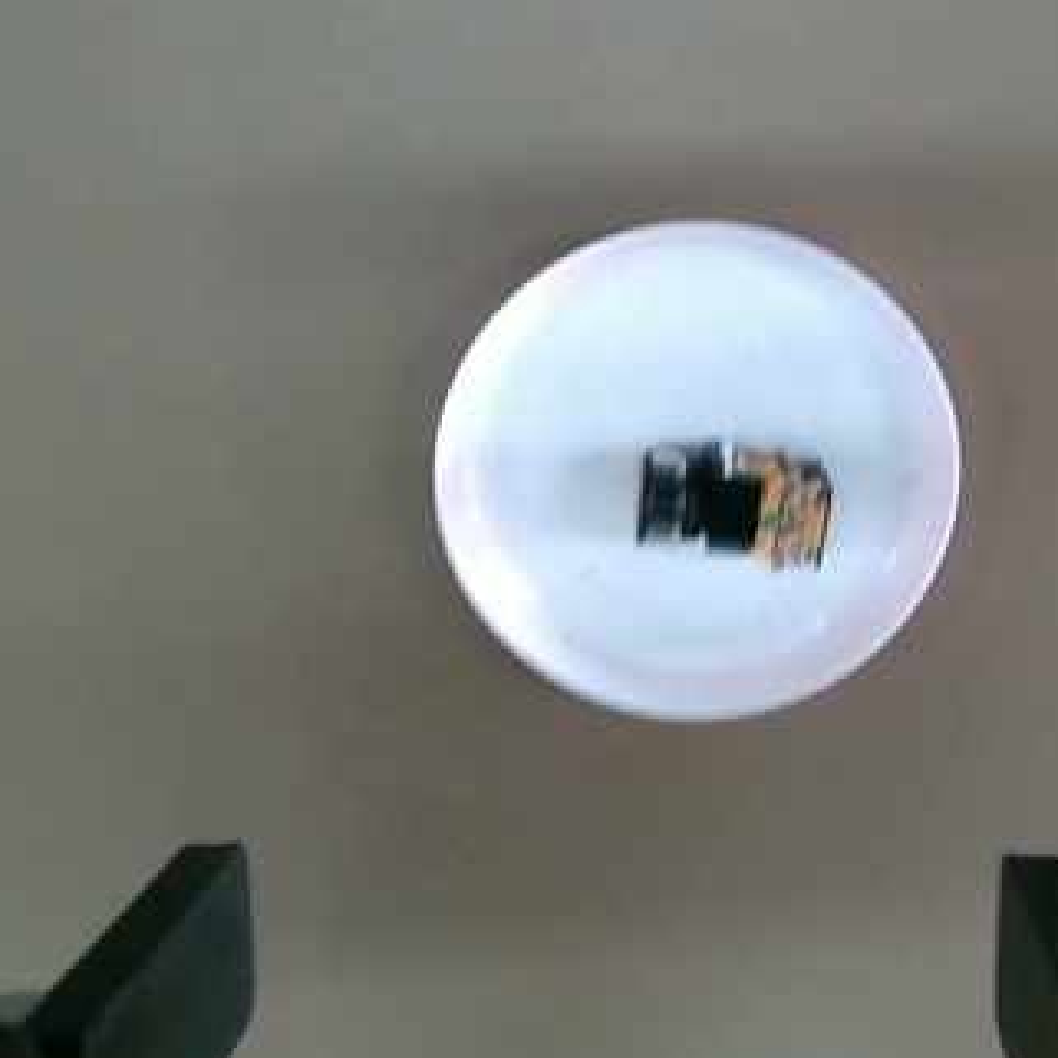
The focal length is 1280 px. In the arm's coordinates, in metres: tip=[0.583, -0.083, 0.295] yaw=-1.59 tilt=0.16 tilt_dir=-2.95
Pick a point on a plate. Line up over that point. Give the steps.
Plate: at (670, 334)
Going straight down, the gripper lands at: (652, 364)
Gap right in the picture ≈ 0.007 m
Gap up in the picture ≈ 0.010 m
Picture right, in the arm's axes = (cos(yaw), sin(yaw)) = (cos(-1.59), sin(-1.59)) = (-0.019, -1.000)
Picture up, in the arm's axes = (-sin(yaw), cos(yaw)) = (1.000, -0.019)
Move = gap right × picture right + gap up × picture up = 0.007 × (-0.019, -1.000) + 0.010 × (1.000, -0.019) = (0.010, -0.007) m
Goal = tip + move = (0.583, -0.083) + (0.010, -0.007) = (0.593, -0.090) m
Distance to move = √(0.010² + (-0.007)²) = 0.012 m
Lined up already (within 0.02 m)? 0.012 < 0.02, so yes
